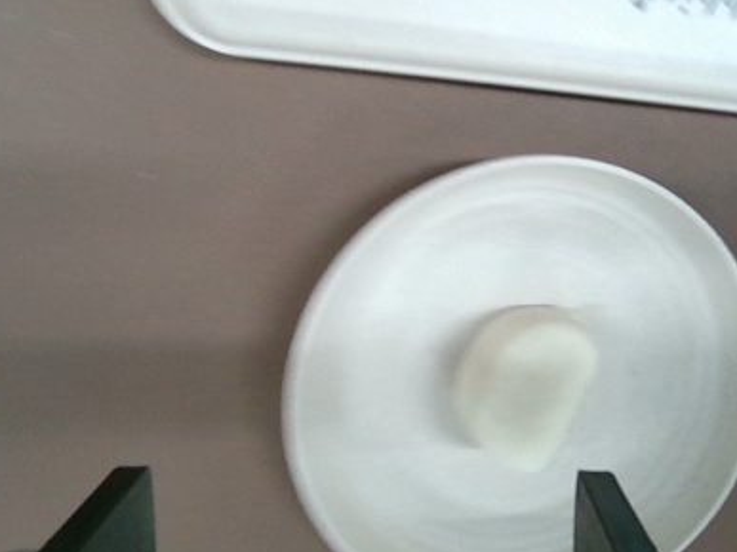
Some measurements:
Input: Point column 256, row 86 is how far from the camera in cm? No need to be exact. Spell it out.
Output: twenty-eight centimetres
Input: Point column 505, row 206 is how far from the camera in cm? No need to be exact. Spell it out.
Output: twenty-nine centimetres
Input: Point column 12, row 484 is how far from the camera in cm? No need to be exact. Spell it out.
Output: thirty-one centimetres
